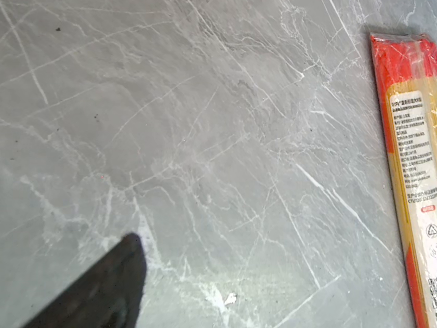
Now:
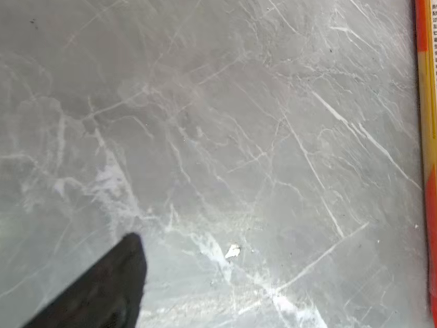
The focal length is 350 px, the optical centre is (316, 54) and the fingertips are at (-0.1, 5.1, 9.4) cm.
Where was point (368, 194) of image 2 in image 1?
[340, 250]
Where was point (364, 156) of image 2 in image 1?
[337, 217]
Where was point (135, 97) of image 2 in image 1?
[163, 172]
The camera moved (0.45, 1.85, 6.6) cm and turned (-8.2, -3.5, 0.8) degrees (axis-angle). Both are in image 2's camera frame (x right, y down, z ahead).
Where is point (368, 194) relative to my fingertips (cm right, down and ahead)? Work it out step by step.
In image 1: (340, 250)
Lens distortion: small
Without the rotation = (340, 250) rotated by (8.2, 3.5, -0.8) degrees = (362, 189)
Shift in x = 362 - 368 = -6 px, too small to triangulate
Depth: about 23.1 cm
Right of the camera: about 3.4 cm
Down from the camera: about 8.6 cm
From the fingertips = (right, down, depth) - fingertips = (3.4, 8.6, 23.1) - (-0.1, 5.1, 9.4) = (3.5, 3.5, 13.7) cm
Between the fingers? no
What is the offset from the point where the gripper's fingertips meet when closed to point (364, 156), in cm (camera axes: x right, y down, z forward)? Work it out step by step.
In image 1: (337, 217)
Lens distortion: small
Without the rotation = (337, 217) rotated by (8.2, 3.5, -0.8) degrees = (359, 160)
Shift in x = 359 - 364 = -5 px, too small to triangulate
Depth: about 23.2 cm
Right of the camera: about 3.2 cm
Down from the camera: about 6.3 cm
From the fingertips = (right, down, depth) - fingertips = (3.2, 6.3, 23.2) - (-0.1, 5.1, 9.4) = (3.3, 1.2, 13.8) cm
Between the fingers? no
